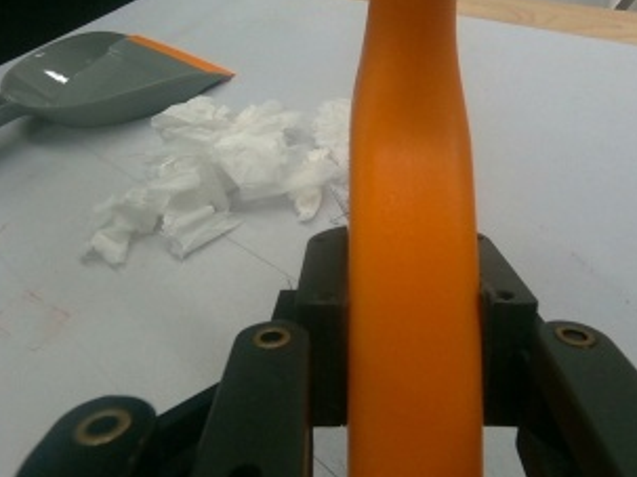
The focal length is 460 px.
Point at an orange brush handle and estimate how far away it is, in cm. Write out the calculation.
Pixel: (415, 354)
Endpoints: (352, 239), (476, 239)
Span in the image = 476 - 352 = 124 px
Actual span ~ 2.2 cm
Depth = focal length * actual span / span in the image = 460 * 2.2 / 124 = 8.2 cm
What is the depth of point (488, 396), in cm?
7.9
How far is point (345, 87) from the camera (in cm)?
35.7
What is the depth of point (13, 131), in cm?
38.5
